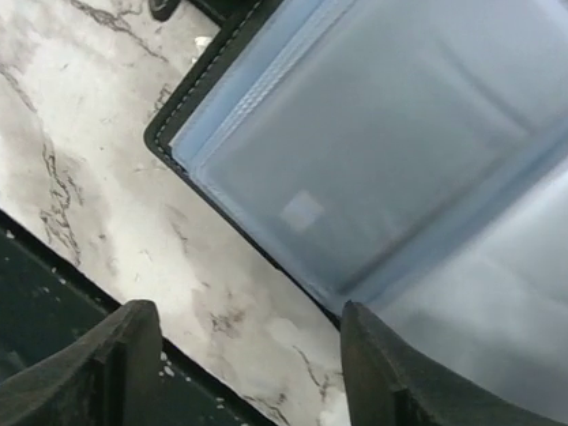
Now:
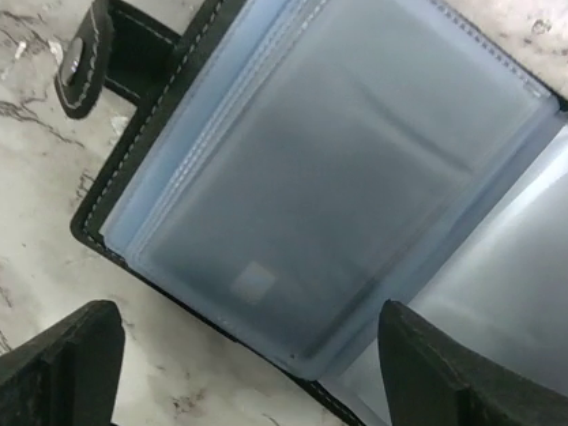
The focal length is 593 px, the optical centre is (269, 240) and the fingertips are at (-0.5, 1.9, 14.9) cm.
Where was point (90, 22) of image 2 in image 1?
out of view
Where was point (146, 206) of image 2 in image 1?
[213, 124]
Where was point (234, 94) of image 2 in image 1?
[311, 25]
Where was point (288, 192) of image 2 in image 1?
[348, 128]
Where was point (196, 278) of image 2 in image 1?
[249, 200]
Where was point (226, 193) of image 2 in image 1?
[289, 122]
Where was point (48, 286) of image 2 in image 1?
[117, 190]
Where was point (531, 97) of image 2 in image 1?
out of view
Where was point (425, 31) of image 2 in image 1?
out of view
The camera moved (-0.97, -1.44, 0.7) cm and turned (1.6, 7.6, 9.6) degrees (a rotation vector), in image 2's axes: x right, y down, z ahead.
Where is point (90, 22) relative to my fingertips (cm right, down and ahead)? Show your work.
In image 1: out of view, so can't triangulate
Depth ~ 13.1 cm
Right of the camera = (x - centre x) * depth / focal length = (90 - 269) * 13.1 / 593 = -4.0 cm
Down from the camera = (y - centre y) * depth / focal length = (22 - 240) * 13.1 / 593 = -4.8 cm
From the fingertips = (right, down, depth) - fingertips = (-4.0, -4.8, 13.1) - (-0.5, 1.9, 14.9) = (-3.5, -6.7, -1.8) cm
Is that point where the fingertips would close? no
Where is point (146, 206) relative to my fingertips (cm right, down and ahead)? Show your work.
In image 1: (213, 124)
Lens distortion: small
Without the rotation = (213, 124) rotated by (-1.6, -7.6, -9.6) degrees = (115, 156)
Disparity in y = 156 - 206 = -50 px
Pixels from centre = 156 - 240 = -84 px
Depth = (focal length * move down - pixels from centre * move ahead) / disparity = (593 * (-1.44) - (-84) * 0.7) / (-50) = (-853.92 - (-58.8)) / (-50) = -795.12 / (-50) = 15.9 cm
Right of the camera = (x - centre x) * depth / focal length = (146 - 269) * 15.9 / 593 = -3.3 cm
Down from the camera = (y - centre y) * depth / focal length = (206 - 240) * 15.9 / 593 = -0.9 cm
From the fingertips = (right, down, depth) - fingertips = (-3.3, -0.9, 15.9) - (-0.5, 1.9, 14.9) = (-2.8, -2.8, 1.0) cm
Is that point where the fingertips would close? no
